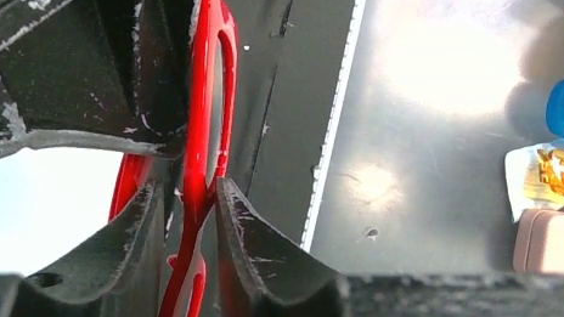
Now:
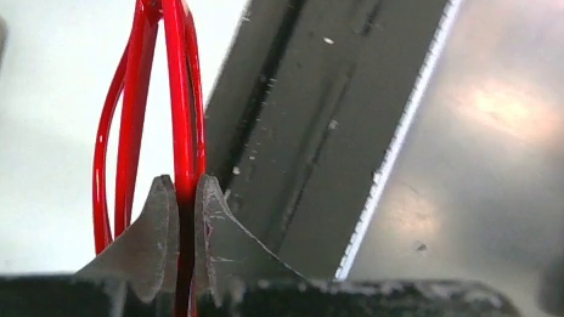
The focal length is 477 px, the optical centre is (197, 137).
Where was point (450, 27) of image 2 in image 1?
[361, 15]
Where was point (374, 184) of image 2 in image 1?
[316, 179]
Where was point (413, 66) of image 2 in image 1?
[334, 59]
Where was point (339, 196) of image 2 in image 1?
[284, 198]
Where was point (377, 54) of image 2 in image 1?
[296, 52]
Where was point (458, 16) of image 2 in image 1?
[367, 3]
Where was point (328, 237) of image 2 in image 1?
hidden
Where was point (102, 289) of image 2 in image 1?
on the gripper
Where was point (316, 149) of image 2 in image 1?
[253, 157]
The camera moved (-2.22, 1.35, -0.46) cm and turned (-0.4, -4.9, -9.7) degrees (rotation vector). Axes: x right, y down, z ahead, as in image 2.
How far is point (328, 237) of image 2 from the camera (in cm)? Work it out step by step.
Same point in image 1: hidden, so can't triangulate
Depth ≈ 40.2 cm
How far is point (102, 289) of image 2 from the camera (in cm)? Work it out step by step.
Same point in image 1: it moves with the camera, so can't triangulate
Depth ≈ 3.5 cm
